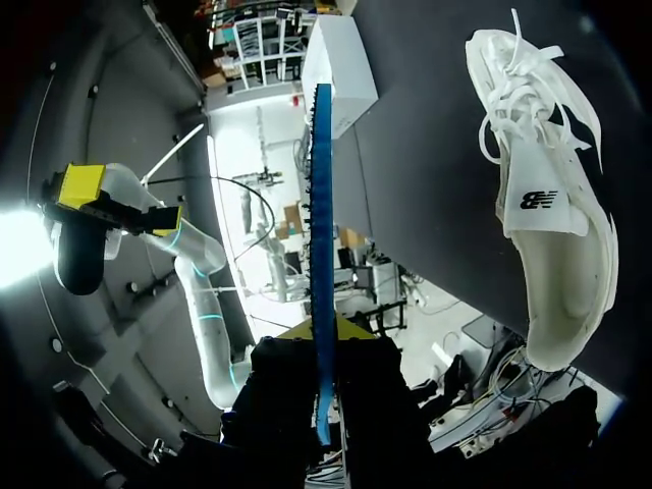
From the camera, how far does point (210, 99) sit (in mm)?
3736

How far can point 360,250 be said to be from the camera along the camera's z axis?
2512 millimetres

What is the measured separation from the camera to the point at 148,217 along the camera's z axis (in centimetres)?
15.6

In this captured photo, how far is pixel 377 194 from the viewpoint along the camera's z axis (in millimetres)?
543

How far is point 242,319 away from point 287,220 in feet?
8.44

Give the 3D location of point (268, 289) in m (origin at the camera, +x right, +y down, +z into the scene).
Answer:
(-0.573, 0.480, 2.006)

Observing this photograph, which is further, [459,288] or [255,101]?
[255,101]

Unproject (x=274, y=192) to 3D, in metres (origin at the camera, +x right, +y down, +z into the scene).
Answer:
(-1.102, -1.005, 4.329)

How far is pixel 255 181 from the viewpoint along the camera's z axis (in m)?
1.63

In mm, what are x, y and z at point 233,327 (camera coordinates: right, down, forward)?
(-2265, 2108, 4573)

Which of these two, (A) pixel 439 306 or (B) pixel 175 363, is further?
(B) pixel 175 363

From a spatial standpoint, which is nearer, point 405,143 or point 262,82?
point 405,143

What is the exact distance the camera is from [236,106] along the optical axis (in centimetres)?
398.3

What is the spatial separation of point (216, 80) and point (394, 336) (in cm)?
580.0

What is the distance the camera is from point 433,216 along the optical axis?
0.34 metres

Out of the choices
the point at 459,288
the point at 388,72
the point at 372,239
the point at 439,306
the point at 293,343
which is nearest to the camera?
the point at 293,343

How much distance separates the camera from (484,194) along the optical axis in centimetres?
21.6

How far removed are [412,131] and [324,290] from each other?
36.6 cm

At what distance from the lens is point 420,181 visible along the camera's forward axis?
35.3cm

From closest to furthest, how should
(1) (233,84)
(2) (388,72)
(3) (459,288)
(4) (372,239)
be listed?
(3) (459,288) → (2) (388,72) → (4) (372,239) → (1) (233,84)

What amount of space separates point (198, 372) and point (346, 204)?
4157 mm

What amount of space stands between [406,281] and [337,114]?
5.898 ft

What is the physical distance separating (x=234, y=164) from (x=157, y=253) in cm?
257.6
